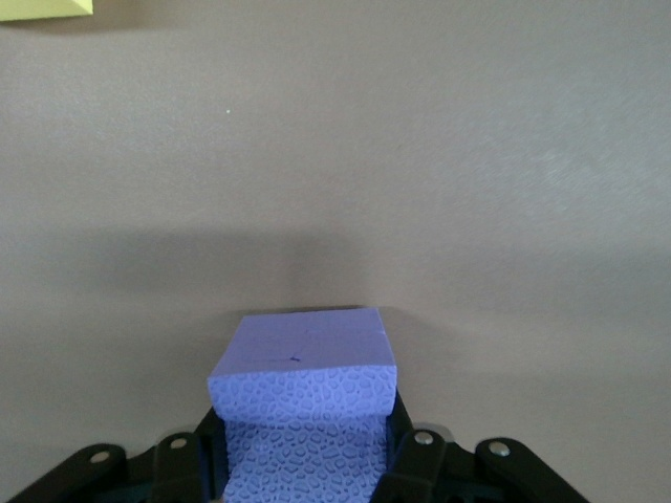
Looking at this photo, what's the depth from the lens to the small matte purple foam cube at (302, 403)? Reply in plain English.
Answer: Looking through the camera, the small matte purple foam cube at (302, 403) is about 12.6 centimeters away.
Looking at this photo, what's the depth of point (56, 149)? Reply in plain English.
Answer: Looking through the camera, point (56, 149) is about 20.1 centimeters away.
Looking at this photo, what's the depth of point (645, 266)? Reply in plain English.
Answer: Looking through the camera, point (645, 266) is about 18.2 centimeters away.
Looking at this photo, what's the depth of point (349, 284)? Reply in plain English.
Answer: Looking through the camera, point (349, 284) is about 19.3 centimeters away.
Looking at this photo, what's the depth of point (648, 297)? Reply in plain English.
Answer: Looking through the camera, point (648, 297) is about 18.3 centimeters away.
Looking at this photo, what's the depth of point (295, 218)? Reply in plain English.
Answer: Looking through the camera, point (295, 218) is about 19.2 centimeters away.
